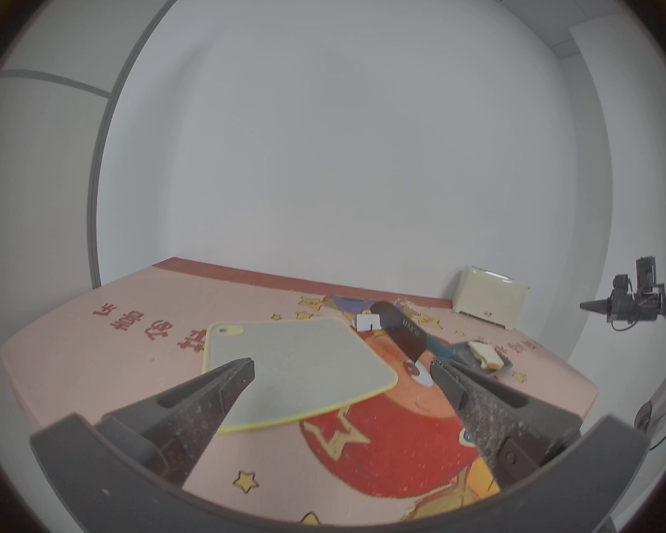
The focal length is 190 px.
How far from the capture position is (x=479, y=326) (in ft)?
1.58

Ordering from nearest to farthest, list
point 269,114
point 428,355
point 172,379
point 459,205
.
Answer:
point 172,379 < point 428,355 < point 269,114 < point 459,205

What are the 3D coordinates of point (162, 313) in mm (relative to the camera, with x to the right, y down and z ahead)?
(-306, 84, 273)

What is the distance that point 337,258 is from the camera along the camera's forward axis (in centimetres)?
61.8

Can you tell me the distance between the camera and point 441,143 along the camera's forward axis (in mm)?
559

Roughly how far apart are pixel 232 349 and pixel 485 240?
894 millimetres

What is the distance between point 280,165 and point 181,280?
1.403ft

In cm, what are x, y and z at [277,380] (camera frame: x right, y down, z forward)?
(-6.9, 14.2, 21.6)

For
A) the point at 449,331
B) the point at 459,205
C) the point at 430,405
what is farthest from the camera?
the point at 459,205

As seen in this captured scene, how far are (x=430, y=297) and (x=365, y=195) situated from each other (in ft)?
1.46

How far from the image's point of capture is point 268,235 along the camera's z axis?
0.58 meters

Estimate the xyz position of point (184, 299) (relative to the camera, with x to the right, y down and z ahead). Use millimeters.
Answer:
(-310, 67, 342)

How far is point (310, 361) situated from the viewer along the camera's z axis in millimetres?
263

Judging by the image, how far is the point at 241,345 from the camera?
0.26 metres

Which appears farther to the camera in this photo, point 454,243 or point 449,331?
point 454,243

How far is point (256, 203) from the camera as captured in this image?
0.56m

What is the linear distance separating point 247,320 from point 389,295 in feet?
1.49

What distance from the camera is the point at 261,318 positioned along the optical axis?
353 millimetres

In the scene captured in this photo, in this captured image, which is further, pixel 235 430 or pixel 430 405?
pixel 430 405

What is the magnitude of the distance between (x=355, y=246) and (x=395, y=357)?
0.38 m

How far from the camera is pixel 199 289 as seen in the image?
40.2 cm

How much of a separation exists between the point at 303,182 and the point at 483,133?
744 millimetres

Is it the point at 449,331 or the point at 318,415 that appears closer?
the point at 318,415
